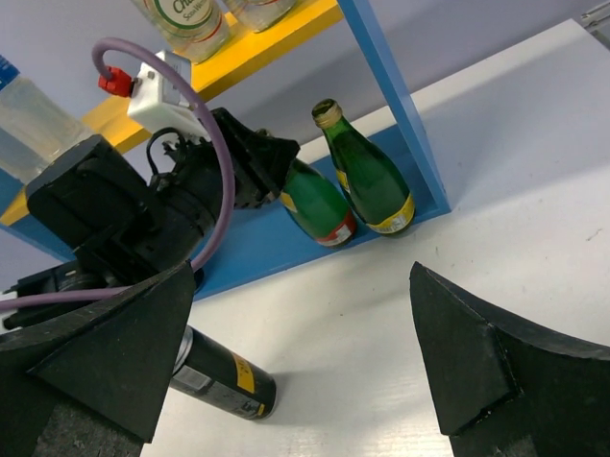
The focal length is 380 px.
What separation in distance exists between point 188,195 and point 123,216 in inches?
2.20

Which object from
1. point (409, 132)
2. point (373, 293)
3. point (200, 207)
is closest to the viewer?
point (200, 207)

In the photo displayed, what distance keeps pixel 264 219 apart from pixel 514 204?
375 millimetres

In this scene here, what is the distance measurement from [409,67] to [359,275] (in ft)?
1.197

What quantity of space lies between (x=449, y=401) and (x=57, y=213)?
0.266 meters

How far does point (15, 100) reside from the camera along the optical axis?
1.309 feet

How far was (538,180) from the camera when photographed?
0.416m

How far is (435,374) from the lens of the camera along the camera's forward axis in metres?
0.114

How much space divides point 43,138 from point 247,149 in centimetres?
25.3

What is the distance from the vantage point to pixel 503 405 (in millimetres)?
72

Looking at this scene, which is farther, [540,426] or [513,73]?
[513,73]

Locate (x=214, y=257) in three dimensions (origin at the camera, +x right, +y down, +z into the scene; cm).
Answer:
(-15.3, 5.0, 64.7)

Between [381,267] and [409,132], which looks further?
[381,267]

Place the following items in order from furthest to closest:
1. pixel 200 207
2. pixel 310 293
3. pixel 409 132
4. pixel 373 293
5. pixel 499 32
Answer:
1. pixel 499 32
2. pixel 310 293
3. pixel 373 293
4. pixel 409 132
5. pixel 200 207

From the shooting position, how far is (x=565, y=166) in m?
0.408

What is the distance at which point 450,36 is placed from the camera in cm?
57.2

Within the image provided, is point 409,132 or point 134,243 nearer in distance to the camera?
point 134,243

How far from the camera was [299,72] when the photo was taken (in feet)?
2.060

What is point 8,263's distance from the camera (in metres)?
0.821

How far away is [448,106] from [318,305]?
360 millimetres

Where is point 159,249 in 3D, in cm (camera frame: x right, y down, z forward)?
(-11.3, 1.6, 29.7)

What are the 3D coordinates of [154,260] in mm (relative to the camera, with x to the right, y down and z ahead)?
(-117, 25, 295)

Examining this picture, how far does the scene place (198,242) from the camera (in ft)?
1.060
